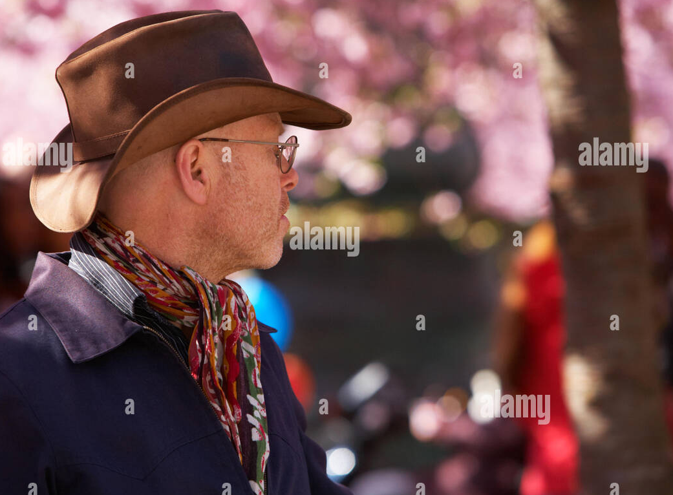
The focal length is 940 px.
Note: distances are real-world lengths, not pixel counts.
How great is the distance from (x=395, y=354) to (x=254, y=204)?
34.3 ft

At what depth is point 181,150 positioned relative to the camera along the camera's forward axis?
6.63ft

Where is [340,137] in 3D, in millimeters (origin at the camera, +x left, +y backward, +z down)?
(-42, -10454, -1217)

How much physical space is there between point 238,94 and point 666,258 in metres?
2.74

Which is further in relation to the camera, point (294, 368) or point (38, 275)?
point (294, 368)

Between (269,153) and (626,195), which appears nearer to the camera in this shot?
(269,153)

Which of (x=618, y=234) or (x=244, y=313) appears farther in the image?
(x=618, y=234)

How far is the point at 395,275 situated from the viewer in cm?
1304

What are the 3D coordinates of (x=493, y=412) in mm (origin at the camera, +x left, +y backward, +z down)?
(-817, -4902, 860)

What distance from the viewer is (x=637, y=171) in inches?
133

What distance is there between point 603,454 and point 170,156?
1848 millimetres

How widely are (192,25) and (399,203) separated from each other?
11.0 metres

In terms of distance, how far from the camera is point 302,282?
13.2m

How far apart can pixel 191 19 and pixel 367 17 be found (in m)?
5.98

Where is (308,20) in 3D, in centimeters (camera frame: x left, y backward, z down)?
(23, -764, -183)

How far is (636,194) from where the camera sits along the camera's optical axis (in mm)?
3143

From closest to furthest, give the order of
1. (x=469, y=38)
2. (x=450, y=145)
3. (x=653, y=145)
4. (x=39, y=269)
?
1. (x=39, y=269)
2. (x=469, y=38)
3. (x=653, y=145)
4. (x=450, y=145)

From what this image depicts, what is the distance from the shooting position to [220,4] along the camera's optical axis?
7.08 m

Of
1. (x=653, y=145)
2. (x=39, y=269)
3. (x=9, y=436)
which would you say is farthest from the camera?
(x=653, y=145)

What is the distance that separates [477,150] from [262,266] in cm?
1067

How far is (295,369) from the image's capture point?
580 centimetres

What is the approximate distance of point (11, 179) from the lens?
4.14 m

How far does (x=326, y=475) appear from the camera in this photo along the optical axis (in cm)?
226
